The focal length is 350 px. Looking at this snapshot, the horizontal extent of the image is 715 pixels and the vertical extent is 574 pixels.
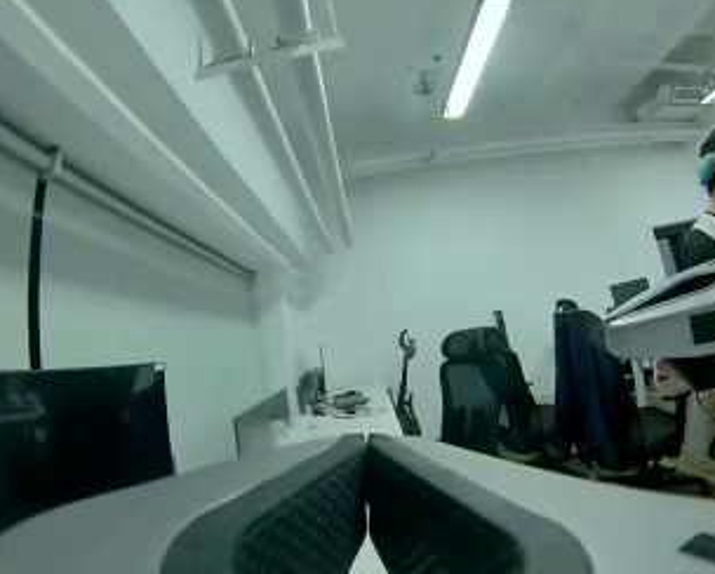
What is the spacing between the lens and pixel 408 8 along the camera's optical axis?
6.908ft

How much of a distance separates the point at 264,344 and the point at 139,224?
4.501 feet

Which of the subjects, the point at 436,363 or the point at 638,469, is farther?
the point at 436,363

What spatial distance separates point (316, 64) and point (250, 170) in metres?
0.865

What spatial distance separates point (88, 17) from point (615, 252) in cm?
447.1

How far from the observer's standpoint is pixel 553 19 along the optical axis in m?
2.261

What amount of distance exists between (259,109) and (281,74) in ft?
5.749

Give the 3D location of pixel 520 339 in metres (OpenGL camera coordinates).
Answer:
(1.558, -0.522, -3.228)

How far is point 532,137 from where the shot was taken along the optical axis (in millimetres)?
3330

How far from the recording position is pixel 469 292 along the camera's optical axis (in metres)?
3.331

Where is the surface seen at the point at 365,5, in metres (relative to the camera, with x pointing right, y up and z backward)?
(0.055, 1.953, -2.049)

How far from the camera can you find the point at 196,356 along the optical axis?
1519 mm

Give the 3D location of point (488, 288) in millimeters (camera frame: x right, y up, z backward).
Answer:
(1264, -21, -3334)

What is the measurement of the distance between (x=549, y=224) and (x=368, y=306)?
209.5 cm

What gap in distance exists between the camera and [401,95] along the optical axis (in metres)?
3.062

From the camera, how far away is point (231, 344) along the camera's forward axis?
1.944 metres

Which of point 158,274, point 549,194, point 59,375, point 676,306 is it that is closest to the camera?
point 676,306

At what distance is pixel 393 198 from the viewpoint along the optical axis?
11.525 ft

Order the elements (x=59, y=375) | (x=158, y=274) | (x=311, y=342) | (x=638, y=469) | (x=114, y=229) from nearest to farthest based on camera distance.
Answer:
(x=59, y=375), (x=114, y=229), (x=158, y=274), (x=638, y=469), (x=311, y=342)

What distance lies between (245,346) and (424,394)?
173.8cm

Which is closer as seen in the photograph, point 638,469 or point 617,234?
point 638,469

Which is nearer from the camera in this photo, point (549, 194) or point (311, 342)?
point (311, 342)

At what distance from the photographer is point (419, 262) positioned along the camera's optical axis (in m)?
3.395
